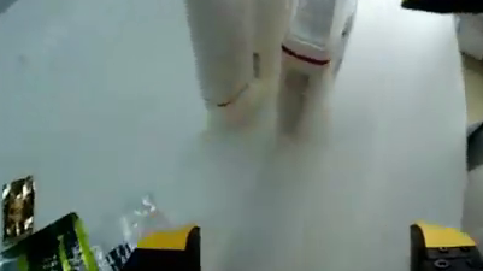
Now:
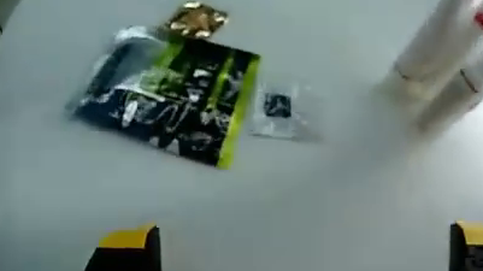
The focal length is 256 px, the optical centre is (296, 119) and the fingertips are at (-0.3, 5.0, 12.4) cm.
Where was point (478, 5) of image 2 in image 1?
out of view
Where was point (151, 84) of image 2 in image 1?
out of view
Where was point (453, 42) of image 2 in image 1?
[249, 14]
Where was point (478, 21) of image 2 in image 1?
out of view
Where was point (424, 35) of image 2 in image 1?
[203, 42]
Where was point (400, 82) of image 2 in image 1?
[225, 111]
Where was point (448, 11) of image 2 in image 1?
out of view
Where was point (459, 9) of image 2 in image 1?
out of view
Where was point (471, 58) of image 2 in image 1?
[291, 22]
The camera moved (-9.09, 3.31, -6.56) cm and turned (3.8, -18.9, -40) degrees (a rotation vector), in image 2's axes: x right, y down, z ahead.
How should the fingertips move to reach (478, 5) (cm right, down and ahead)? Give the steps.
Same point in image 1: out of view, so can't triangulate
Depth ~ 17.2 cm
Right of the camera ~ 16.6 cm
Down from the camera ~ -10.4 cm
Offset = (right, down, depth) - fingertips = (16.6, -10.4, 17.2) - (-0.3, 5.0, 12.4) = (16.9, -15.4, 4.8) cm
Between the fingers? no
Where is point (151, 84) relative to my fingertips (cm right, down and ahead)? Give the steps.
Same point in image 1: out of view, so can't triangulate
Depth ~ 19.2 cm
Right of the camera ~ -12.4 cm
Down from the camera ~ -2.9 cm
Offset = (right, down, depth) - fingertips = (-12.4, -2.9, 19.2) - (-0.3, 5.0, 12.4) = (-12.1, -7.9, 6.8) cm
Between the fingers? no
